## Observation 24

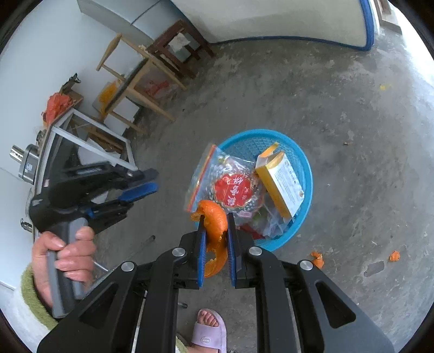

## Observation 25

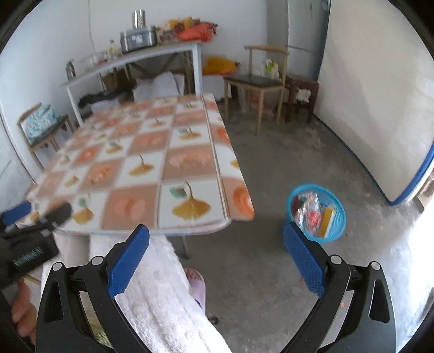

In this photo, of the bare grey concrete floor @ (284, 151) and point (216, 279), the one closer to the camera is point (216, 279).
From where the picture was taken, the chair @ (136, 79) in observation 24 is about 773 mm away.
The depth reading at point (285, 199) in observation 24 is 265 mm.
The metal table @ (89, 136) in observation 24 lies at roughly 1268 mm from the camera.
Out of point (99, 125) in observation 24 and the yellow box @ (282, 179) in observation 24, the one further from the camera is point (99, 125) in observation 24.
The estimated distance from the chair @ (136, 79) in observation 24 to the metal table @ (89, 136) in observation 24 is 929 mm.
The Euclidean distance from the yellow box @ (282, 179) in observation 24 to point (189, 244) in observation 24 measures 224 mm.
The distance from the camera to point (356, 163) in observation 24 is 331 mm.
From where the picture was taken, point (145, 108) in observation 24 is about 1580 mm away.
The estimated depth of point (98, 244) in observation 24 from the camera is 1231 mm.
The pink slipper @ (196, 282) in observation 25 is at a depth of 514 mm.
